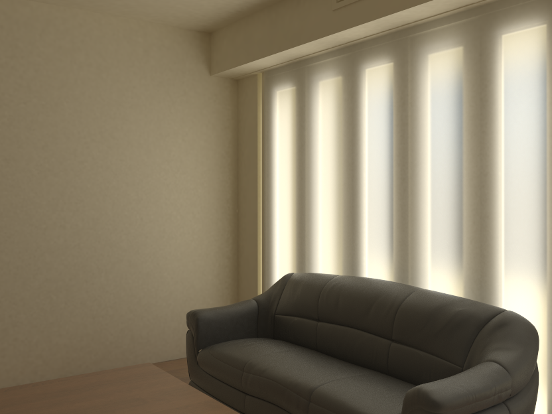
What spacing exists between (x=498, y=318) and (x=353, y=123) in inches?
71.9

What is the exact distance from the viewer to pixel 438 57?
3.69 m

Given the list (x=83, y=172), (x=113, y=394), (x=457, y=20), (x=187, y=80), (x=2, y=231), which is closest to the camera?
(x=113, y=394)

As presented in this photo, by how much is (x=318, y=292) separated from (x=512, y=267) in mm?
1309

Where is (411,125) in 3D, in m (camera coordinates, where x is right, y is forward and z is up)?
(0.89, 3.88, 0.54)

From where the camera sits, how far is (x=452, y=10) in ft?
11.6

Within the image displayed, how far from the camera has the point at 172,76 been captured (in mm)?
5271

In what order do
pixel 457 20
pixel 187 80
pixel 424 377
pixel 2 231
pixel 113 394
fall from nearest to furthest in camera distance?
pixel 113 394 < pixel 424 377 < pixel 457 20 < pixel 2 231 < pixel 187 80

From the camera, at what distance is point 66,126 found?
4.74m

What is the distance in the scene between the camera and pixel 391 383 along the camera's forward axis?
10.5 feet

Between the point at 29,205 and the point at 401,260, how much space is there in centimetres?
286

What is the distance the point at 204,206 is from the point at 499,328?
311 centimetres

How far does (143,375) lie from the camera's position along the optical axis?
326 centimetres

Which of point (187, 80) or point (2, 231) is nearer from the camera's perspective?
point (2, 231)

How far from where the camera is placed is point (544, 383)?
3163 mm

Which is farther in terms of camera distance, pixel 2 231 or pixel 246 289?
pixel 246 289

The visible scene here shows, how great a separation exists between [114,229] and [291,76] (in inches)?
77.8

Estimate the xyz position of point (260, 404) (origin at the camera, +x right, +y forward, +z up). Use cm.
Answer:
(-9, 353, -118)

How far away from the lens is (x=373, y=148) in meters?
4.16

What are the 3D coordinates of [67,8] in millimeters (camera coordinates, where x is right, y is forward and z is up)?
(-1688, 4723, 1603)

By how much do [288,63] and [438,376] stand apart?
287 cm

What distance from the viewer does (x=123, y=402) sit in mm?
2847
